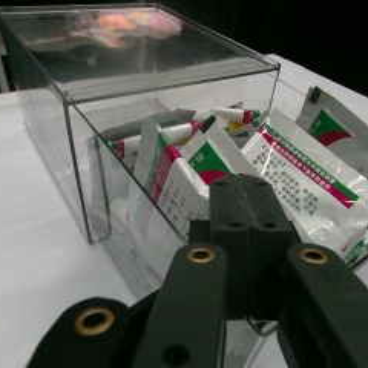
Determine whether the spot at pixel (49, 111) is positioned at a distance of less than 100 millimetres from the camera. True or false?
False.

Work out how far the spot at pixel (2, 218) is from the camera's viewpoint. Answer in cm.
It's roughly 25.1 centimetres from the lens.

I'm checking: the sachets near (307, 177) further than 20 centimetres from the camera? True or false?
False.

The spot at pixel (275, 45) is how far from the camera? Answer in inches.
The spot at pixel (275, 45) sits about 54.1 inches away.

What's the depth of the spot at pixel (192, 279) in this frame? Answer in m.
Roughly 0.063 metres from the viewpoint.

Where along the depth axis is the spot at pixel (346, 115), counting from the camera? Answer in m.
About 0.174 metres.

